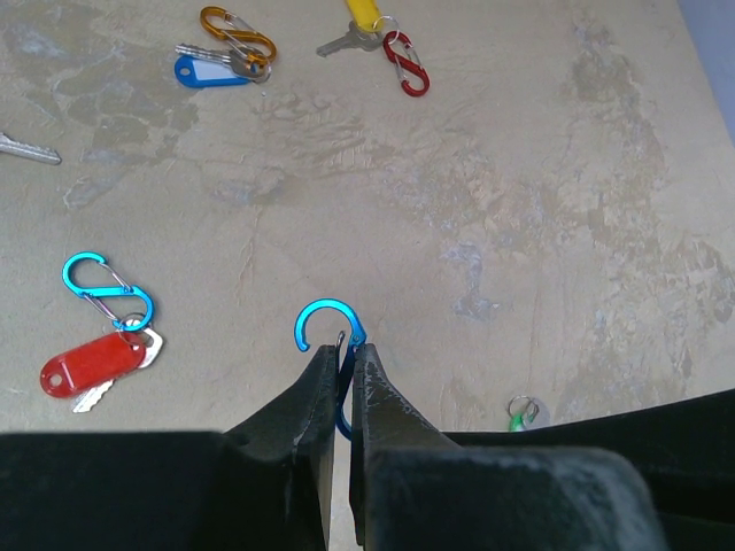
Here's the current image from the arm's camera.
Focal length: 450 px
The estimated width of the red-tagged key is 21 mm.
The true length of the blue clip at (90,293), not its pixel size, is 53 mm.
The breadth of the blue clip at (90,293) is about 20 mm.
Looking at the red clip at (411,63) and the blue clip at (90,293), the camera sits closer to the blue clip.
